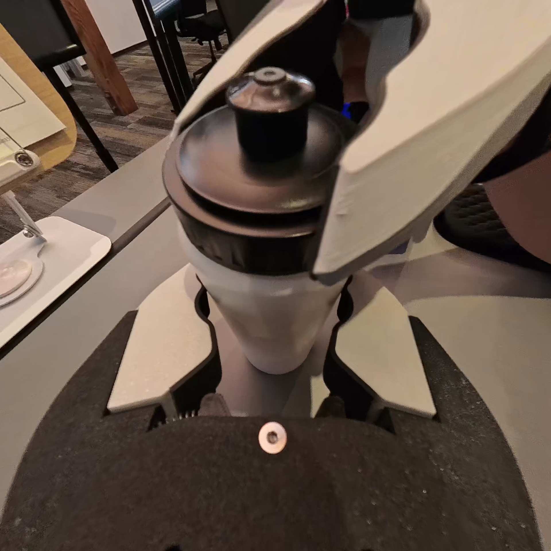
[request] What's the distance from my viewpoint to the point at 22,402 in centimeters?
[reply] 22.4
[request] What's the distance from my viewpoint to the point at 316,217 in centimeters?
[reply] 5.3
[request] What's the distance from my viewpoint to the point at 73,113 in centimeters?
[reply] 66.0
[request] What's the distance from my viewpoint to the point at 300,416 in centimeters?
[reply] 20.5
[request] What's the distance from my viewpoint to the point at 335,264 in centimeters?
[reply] 4.7
